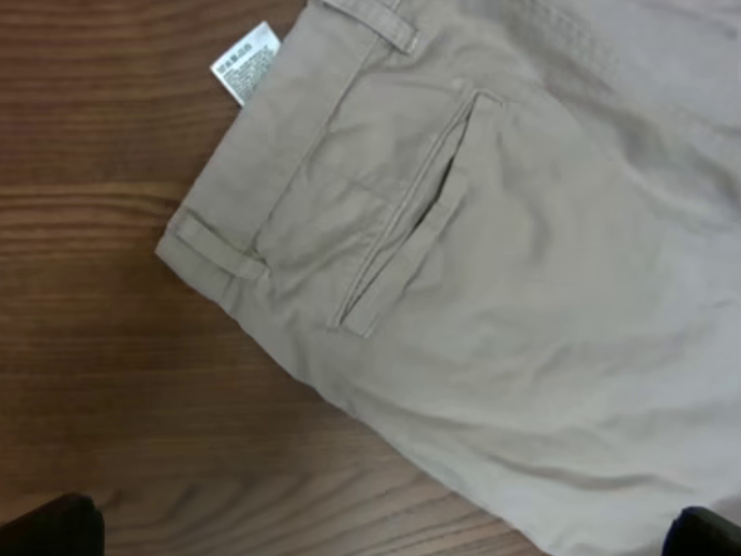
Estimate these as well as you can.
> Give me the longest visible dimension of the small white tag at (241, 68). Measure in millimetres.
36 millimetres.
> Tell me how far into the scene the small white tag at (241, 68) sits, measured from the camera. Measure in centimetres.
30.2 centimetres.
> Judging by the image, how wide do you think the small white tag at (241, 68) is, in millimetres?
21 millimetres.
